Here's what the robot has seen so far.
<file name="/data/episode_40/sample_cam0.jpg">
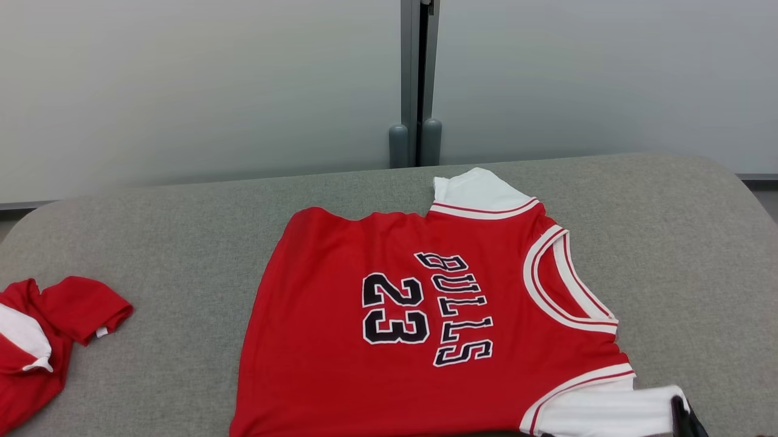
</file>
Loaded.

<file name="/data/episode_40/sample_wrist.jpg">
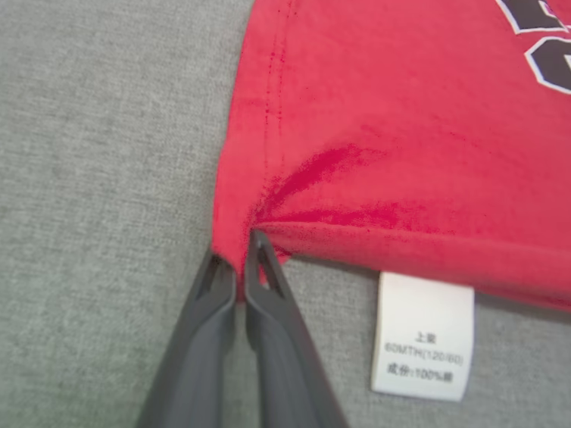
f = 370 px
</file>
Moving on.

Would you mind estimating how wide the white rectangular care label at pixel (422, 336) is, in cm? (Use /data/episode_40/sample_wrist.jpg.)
2.8cm

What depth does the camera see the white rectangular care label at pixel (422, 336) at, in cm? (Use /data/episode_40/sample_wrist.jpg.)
9.9cm

